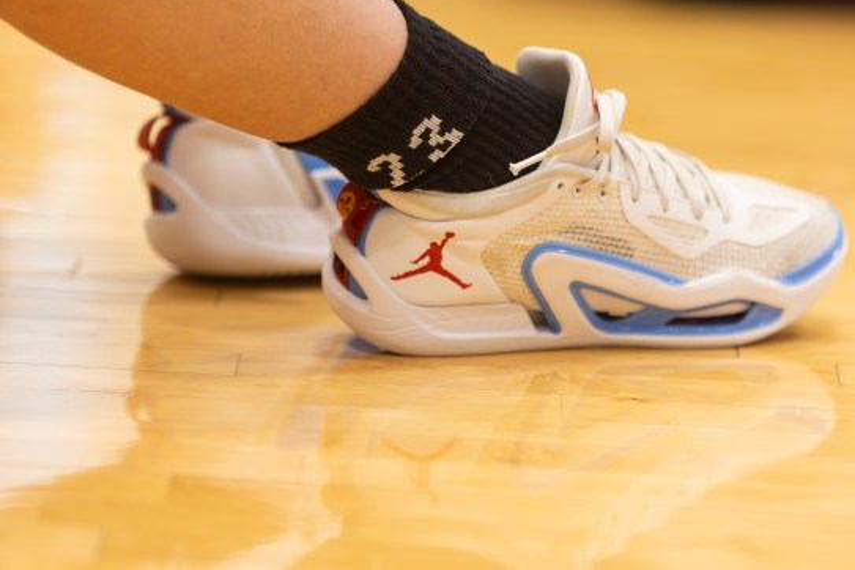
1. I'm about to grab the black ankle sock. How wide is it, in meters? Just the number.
0.11
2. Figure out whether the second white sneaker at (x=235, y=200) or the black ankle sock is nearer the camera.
black ankle sock
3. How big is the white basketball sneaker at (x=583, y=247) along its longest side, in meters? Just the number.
0.30
